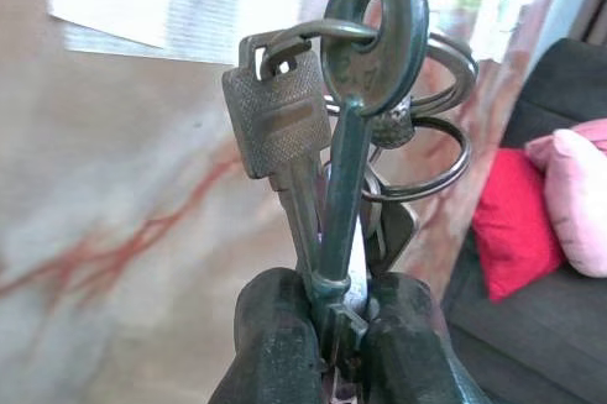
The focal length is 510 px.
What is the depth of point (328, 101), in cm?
8.8
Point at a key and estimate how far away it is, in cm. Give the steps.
Pixel: (280, 115)
Edges: (263, 35), (310, 270)
Apparent size = √((310 - 263)² + (270 - 35)²) = 240 px
Real size ≈ 4.0 cm
Depth = focal length × real size / apparent size = 510 × 4.0 / 240 = 8.5 cm
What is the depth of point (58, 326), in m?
0.15
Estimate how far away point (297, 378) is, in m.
0.07
